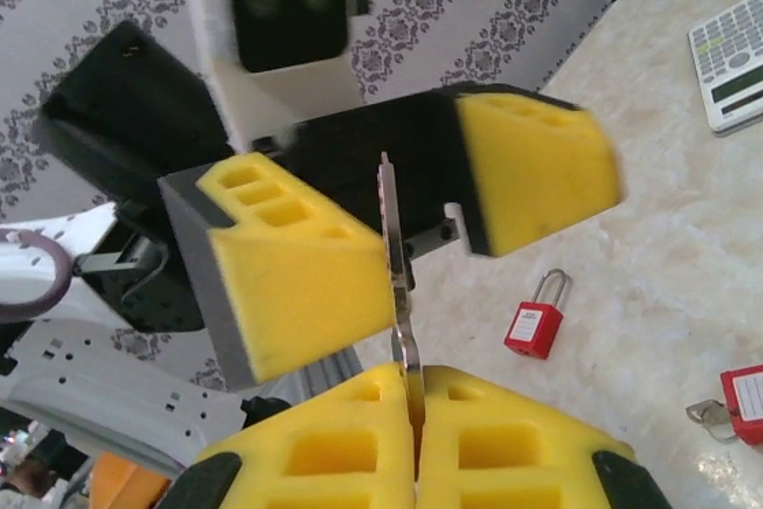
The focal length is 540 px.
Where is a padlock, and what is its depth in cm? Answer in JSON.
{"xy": [538, 319], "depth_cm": 48.3}
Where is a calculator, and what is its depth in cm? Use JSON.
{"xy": [751, 80], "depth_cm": 47.7}
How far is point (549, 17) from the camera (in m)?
0.855
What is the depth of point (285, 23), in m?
0.166
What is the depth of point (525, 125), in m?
0.167
